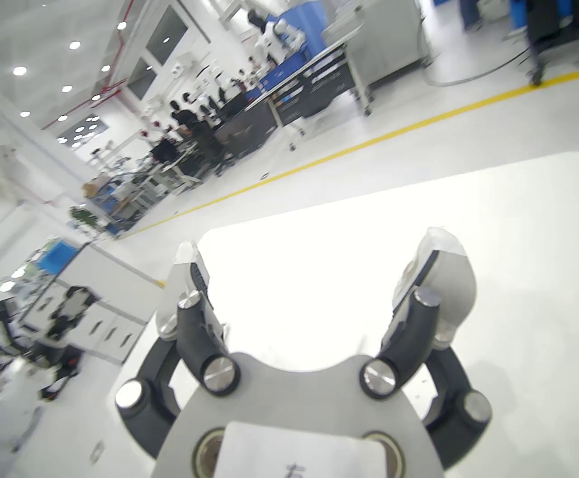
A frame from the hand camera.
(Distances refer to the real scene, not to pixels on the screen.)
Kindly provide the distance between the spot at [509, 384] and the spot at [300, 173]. 2.26 m
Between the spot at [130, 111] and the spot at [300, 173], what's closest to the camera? The spot at [300, 173]
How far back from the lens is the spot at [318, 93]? 2.45 m
